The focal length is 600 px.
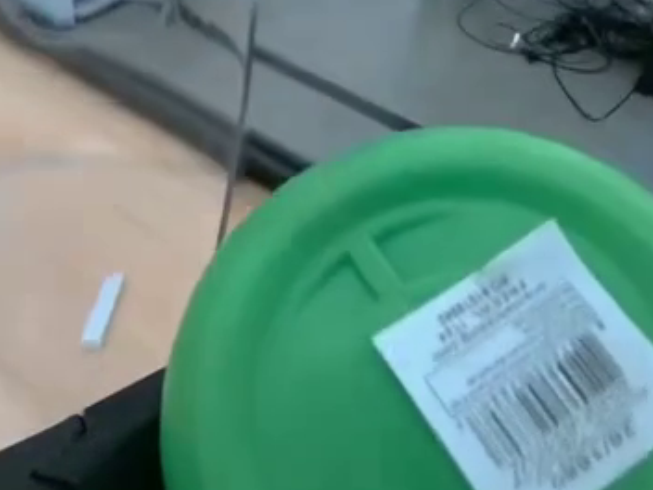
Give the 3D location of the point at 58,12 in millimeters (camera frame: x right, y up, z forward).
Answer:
(-831, 727, 1961)

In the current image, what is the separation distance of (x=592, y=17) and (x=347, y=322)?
2568 mm

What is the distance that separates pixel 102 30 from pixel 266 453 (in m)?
2.160

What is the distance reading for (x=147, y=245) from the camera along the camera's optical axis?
1.036ft

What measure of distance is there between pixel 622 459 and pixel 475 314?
0.021 metres

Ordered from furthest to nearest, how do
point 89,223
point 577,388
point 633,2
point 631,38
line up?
point 633,2
point 631,38
point 89,223
point 577,388

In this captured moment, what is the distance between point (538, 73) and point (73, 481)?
2184 mm

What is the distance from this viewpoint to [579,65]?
2.066 meters

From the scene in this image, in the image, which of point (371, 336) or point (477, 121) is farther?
point (477, 121)

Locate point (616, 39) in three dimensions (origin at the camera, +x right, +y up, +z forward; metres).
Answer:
(1.095, 0.774, 2.162)

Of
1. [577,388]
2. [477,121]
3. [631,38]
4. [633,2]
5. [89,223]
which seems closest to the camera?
[577,388]

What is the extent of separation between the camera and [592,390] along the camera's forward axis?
62mm

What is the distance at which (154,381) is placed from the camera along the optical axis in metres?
0.087

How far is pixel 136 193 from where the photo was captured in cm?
34.0

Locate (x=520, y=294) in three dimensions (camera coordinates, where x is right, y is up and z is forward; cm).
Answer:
(2.2, -0.6, 6.7)

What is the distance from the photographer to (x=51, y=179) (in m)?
0.343

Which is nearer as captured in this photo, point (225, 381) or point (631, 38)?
point (225, 381)

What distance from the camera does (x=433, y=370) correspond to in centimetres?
6.4

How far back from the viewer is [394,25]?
216.4 cm

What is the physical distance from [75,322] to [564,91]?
77.73 inches

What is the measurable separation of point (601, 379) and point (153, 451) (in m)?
0.054

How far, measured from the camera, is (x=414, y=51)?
205.0 centimetres

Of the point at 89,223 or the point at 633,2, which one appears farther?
the point at 633,2
